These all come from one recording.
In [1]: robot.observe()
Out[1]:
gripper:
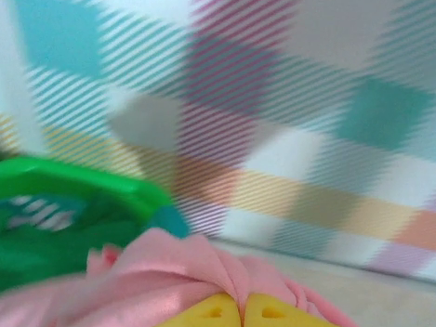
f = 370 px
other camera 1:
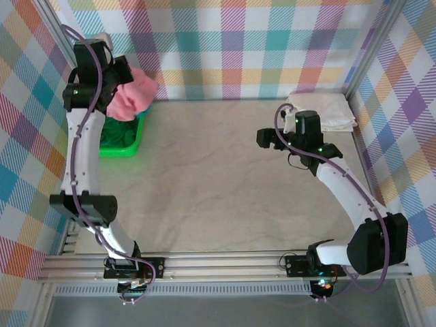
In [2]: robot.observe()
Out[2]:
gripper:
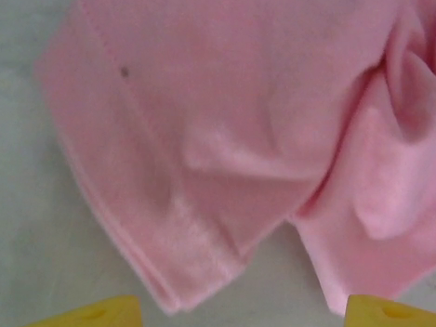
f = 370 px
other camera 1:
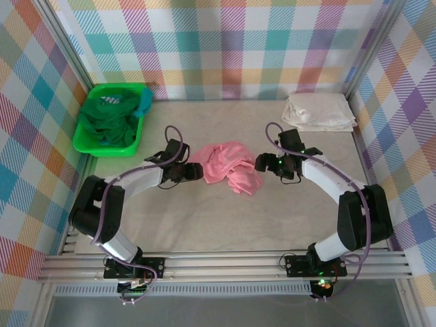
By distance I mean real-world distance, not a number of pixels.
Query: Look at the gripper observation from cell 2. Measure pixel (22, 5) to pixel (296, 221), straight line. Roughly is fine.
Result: ~112 millimeters.
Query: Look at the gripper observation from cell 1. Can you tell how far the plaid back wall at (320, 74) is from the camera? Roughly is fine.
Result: ~372 millimeters.
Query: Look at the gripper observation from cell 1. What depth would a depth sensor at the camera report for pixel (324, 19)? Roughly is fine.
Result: ~331 millimeters.
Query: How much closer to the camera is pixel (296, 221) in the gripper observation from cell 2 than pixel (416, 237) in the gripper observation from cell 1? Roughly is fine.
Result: 407 millimeters.
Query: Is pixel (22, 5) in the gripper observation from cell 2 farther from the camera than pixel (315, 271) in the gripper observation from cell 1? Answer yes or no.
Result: No.
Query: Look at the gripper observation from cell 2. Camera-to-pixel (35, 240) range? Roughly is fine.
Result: ~114 millimeters.
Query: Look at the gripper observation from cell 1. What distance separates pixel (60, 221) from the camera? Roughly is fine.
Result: ~519 millimeters.
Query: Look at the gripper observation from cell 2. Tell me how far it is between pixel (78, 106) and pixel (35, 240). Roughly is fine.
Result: ~43 millimeters.
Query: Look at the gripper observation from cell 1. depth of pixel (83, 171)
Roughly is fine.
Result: ~524 millimeters.
